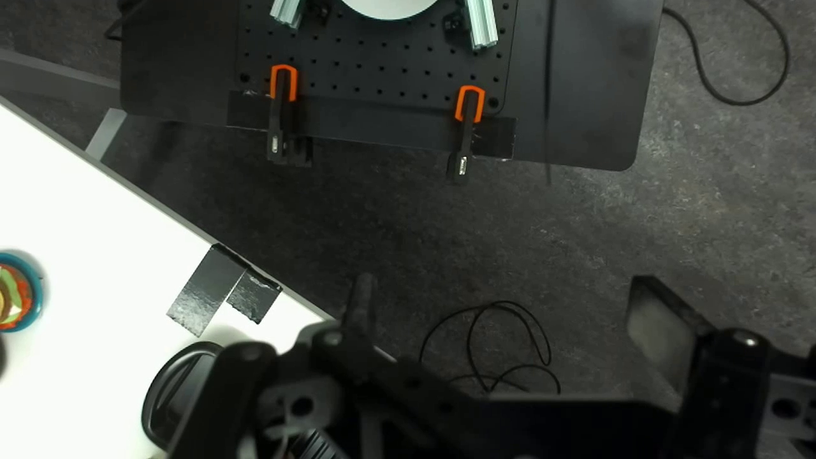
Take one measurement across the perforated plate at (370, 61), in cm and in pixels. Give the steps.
Actual span ≈ 30.2 cm
Edges: (237, 38), (509, 57)
Span in pixels = √((509 - 237)² + (57 - 38)²) = 273 px
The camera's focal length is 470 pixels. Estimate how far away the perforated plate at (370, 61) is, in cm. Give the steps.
Distance = focal length · actual span / span in pixels = 470 · 30.2 / 273 = 52.0 cm
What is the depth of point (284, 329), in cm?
56.9
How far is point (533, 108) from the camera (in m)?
0.525
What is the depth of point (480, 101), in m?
0.508
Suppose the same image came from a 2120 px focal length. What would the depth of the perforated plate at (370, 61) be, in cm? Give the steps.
Distance = focal length · actual span / span in pixels = 2120 · 30.2 / 273 = 234.5 cm
